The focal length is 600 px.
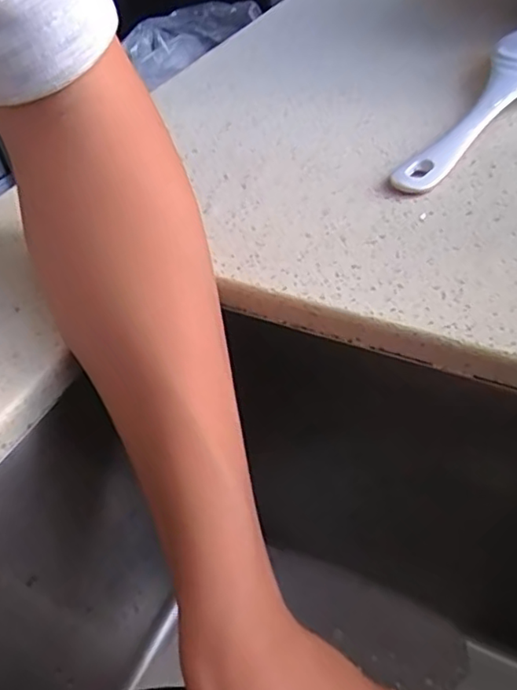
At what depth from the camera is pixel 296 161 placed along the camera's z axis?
0.341 m

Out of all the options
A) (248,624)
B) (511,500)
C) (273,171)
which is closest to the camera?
(248,624)

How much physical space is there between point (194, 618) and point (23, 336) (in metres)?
0.131

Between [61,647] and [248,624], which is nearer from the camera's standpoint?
[248,624]

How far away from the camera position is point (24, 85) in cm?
21.2

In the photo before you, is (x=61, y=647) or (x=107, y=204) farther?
(x=61, y=647)

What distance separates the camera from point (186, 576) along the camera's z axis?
0.686ft

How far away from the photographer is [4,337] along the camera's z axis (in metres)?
0.256

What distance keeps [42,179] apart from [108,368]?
0.078 meters

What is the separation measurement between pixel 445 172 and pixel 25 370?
8.82 inches

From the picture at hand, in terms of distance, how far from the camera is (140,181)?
0.758ft

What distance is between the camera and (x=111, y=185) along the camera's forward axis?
226 mm

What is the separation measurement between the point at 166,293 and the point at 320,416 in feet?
1.202

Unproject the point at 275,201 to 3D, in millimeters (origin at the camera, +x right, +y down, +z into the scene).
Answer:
(9, -75, 313)

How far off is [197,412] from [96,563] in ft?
0.448

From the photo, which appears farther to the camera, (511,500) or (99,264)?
(511,500)

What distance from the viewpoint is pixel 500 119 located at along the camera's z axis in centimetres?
35.2

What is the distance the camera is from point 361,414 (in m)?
0.558

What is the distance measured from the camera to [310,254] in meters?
0.277

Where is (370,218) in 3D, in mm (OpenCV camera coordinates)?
(55, -63, 294)

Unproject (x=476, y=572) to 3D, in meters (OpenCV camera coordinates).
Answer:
(0.206, 0.214, 0.572)

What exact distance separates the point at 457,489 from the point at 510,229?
334mm

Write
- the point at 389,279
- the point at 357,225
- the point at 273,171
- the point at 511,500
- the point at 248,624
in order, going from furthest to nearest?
the point at 511,500
the point at 273,171
the point at 357,225
the point at 389,279
the point at 248,624
